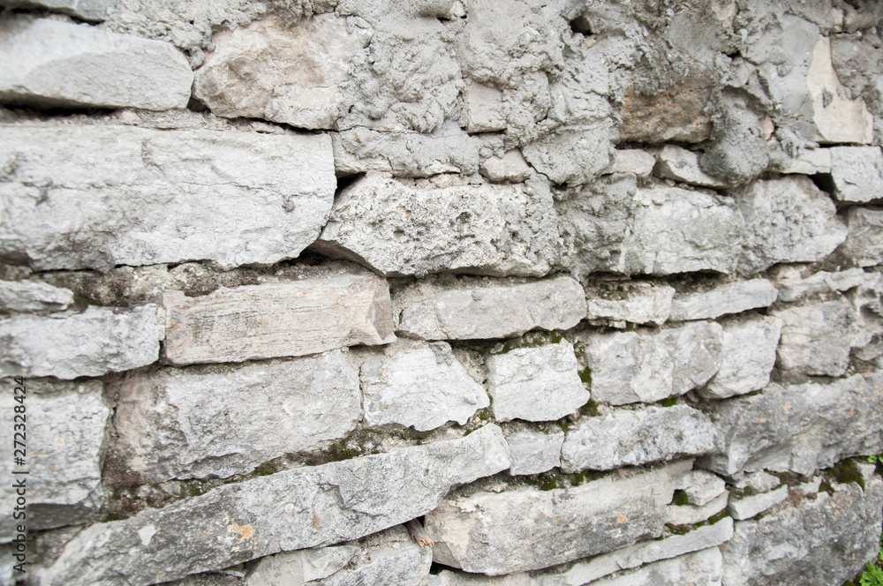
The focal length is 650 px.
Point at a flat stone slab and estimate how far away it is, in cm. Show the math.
Location: (277, 319)
Edge pixels: (166, 331), (388, 306)
Size in pixels = sqrt((388 - 166)^2 + (331 - 306)^2) = 223 px
Real size: about 29.2 cm
Depth = focal length * real size / size in pixels = 650 * 29.2 / 223 = 85.1 cm
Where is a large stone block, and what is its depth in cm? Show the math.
Location: (232, 416)
Edge pixels: (117, 435), (359, 394)
Size in pixels = sqrt((359 - 117)^2 + (435 - 394)^2) = 245 px
Real size: about 31.4 cm
Depth = focal length * real size / size in pixels = 650 * 31.4 / 245 = 83.3 cm
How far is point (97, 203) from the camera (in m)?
0.758
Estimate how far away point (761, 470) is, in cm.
125.0
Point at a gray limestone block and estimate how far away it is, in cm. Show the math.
Location: (553, 521)
Edge pixels: (436, 544), (669, 499)
Size in pixels = sqrt((669 - 436)^2 + (544 - 499)^2) = 237 px
Real size: about 36.9 cm
Depth = focal length * real size / size in pixels = 650 * 36.9 / 237 = 101.2 cm
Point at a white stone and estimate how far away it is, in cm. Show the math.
Location: (535, 383)
Edge pixels: (488, 386), (581, 380)
Size in pixels = sqrt((581 - 488)^2 + (386 - 380)^2) = 93 px
Real size: about 14.6 cm
Depth = focal length * real size / size in pixels = 650 * 14.6 / 93 = 102.0 cm
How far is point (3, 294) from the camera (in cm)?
72.2
